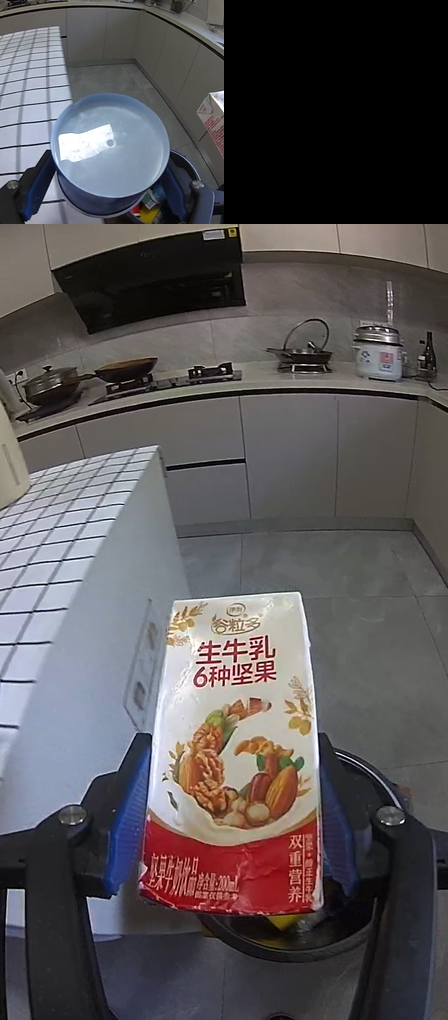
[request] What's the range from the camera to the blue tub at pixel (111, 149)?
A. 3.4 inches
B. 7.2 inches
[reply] A
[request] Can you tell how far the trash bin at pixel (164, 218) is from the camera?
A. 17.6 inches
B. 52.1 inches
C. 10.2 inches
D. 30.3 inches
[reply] A
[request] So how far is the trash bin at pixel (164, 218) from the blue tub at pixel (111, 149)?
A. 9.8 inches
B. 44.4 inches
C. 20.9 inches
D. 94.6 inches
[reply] C
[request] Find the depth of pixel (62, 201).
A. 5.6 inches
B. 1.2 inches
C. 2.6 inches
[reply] A
